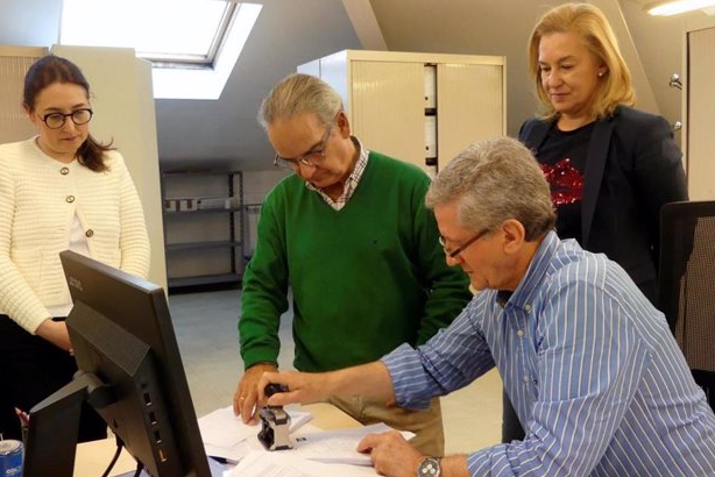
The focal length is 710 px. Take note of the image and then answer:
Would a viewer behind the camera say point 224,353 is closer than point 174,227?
Yes

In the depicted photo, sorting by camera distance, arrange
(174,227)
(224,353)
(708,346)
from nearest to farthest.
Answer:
(708,346) < (224,353) < (174,227)

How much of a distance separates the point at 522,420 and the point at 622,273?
0.34 metres

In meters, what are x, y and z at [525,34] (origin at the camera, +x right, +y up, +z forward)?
(1.13, 1.37, 4.76)

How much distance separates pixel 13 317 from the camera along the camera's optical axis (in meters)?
1.78

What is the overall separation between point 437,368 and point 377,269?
28cm

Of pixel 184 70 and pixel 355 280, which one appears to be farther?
pixel 184 70

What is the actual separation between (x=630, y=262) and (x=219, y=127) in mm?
5267

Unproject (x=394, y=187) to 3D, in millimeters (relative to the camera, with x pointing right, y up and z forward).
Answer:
(84, 117, 1626)

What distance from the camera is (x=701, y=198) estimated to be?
10.1 ft

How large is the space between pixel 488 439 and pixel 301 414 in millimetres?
1970

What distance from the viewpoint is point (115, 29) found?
5451 millimetres

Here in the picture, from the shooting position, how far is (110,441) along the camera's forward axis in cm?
152

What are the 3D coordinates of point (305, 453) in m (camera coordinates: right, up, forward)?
(-0.10, -0.40, 1.33)

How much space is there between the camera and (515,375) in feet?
4.21

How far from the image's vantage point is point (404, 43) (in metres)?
5.36

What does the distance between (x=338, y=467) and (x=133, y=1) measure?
486 cm

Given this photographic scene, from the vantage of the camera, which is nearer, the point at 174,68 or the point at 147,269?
the point at 147,269

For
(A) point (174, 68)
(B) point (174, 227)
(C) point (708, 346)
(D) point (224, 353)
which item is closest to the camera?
(C) point (708, 346)

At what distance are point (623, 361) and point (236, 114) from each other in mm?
5633

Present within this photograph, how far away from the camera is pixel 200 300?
22.9 ft

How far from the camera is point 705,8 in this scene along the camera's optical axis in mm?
3515

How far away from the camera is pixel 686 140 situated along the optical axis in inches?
122
